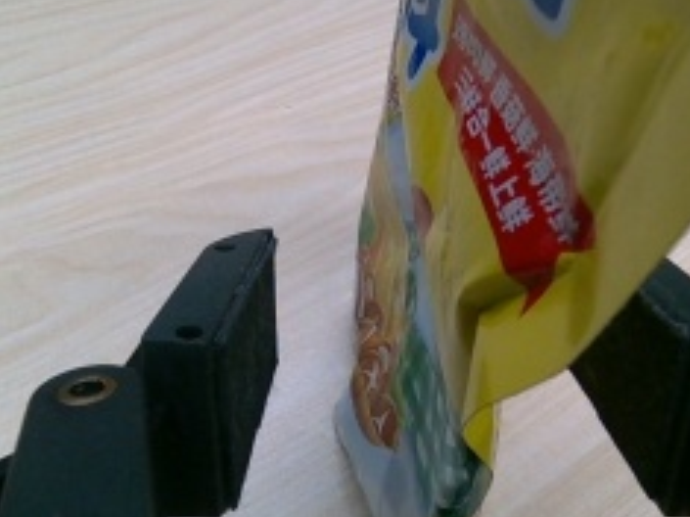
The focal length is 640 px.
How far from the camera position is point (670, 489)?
7.9 cm

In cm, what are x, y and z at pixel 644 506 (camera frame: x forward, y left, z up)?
(16.0, -7.9, -6.5)

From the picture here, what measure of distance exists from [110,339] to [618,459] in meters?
0.148

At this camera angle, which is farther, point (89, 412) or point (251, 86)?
point (251, 86)

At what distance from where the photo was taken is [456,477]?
3.74 inches

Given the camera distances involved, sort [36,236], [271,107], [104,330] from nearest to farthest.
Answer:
1. [104,330]
2. [36,236]
3. [271,107]

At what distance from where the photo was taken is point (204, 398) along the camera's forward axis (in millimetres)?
76

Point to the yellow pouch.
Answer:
[524, 180]

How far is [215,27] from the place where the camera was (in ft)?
1.014

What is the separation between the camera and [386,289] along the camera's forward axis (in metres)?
0.145

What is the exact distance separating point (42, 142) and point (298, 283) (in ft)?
0.386

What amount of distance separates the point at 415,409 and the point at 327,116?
178 mm

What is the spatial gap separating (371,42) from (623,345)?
0.249m

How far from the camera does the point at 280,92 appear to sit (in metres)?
0.275

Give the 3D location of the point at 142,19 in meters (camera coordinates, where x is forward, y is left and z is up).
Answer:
(0.310, 0.095, 0.113)

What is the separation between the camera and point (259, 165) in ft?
0.798

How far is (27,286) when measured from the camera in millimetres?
199

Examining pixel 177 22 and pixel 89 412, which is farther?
pixel 177 22
